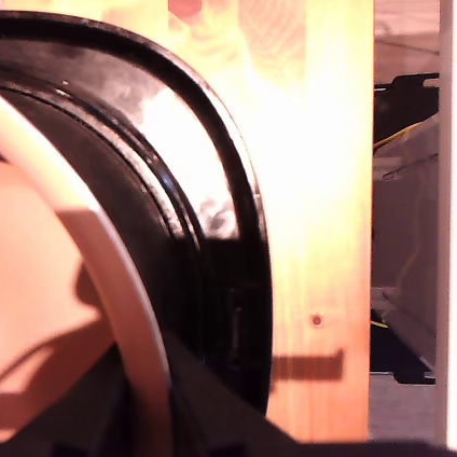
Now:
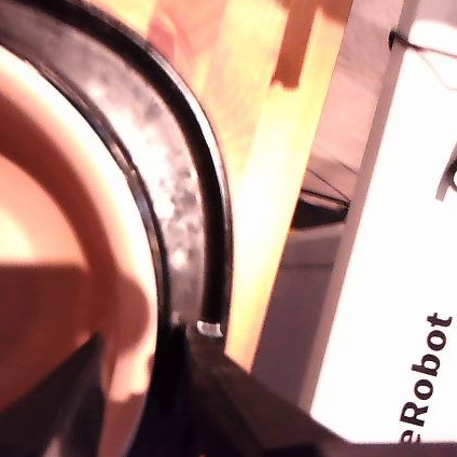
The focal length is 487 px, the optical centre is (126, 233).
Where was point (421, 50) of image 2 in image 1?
out of view
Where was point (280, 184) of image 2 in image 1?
[350, 75]
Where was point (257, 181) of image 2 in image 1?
[323, 81]
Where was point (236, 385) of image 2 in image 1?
on the gripper
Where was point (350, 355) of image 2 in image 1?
out of view
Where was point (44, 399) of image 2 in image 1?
on the gripper
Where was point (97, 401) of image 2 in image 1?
on the gripper
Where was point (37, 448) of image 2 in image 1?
on the gripper
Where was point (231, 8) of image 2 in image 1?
out of view
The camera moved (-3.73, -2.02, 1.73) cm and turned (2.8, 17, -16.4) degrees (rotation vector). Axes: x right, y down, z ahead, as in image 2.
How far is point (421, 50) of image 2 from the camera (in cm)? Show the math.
In image 1: out of view, so can't triangulate
Depth by eye ≈ 34.5 cm
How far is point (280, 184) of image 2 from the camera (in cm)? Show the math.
In image 1: (350, 75)
Lens distortion: small
Corrected for the turn = (350, 75) rotated by (-2.8, -17, 16.4) degrees = (220, 157)
Disparity in x = 220 - 280 = -60 px
Pixels from centre = 220 - 126 = 94 px
Depth = (focal length × move right - pixels from centre × move ahead) / disparity = (487 × (-3.73) - 94 × 1.73) / (-60) = (-1816.51 - 162.62) / (-60) = -1979.13 / (-60) = 33.0 cm
